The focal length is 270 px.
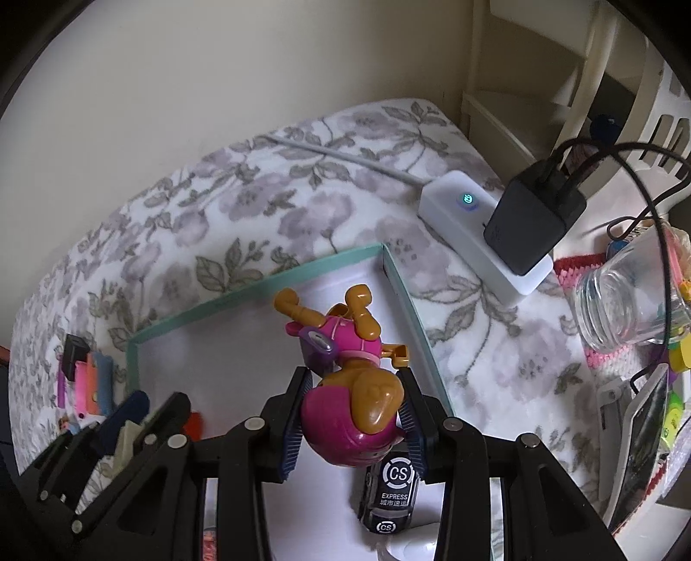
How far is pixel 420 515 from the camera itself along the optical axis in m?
0.13

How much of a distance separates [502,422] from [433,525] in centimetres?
8.6

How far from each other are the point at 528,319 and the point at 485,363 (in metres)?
0.05

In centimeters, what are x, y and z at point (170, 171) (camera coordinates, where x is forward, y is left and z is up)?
(29.4, 26.8, 19.7)

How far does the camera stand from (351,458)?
8.1cm

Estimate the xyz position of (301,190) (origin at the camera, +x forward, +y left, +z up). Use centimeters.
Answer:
(23.8, 4.7, 11.0)

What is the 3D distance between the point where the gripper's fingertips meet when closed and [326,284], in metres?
0.09

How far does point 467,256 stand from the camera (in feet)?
0.62

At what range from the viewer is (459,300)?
0.605ft

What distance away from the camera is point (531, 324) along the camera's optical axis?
0.560 ft

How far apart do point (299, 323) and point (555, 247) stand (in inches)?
9.15

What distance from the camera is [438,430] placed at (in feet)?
0.24

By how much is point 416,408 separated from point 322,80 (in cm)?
38.1

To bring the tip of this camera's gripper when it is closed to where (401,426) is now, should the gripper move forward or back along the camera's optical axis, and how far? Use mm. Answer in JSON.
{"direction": "back", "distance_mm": 39}

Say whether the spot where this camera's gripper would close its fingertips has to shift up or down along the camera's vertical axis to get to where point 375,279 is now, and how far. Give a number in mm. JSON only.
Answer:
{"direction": "up", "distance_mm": 54}

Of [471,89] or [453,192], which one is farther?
[471,89]

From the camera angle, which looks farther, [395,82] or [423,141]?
[395,82]

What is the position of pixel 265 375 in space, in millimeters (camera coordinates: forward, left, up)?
(178, 60, -51)

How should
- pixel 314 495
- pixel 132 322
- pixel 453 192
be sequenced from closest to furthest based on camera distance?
pixel 314 495 → pixel 453 192 → pixel 132 322

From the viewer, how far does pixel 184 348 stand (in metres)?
0.19

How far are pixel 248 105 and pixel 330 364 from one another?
1.151 feet

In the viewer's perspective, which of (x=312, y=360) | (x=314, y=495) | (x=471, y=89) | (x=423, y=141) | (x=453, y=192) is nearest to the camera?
(x=312, y=360)

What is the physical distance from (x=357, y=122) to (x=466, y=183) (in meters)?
0.18

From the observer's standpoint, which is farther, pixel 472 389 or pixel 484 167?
pixel 484 167

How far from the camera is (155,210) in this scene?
0.27 meters

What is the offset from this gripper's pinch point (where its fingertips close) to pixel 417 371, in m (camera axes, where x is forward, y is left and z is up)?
(0.037, -0.043, -0.007)

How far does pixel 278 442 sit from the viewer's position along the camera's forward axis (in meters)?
0.07
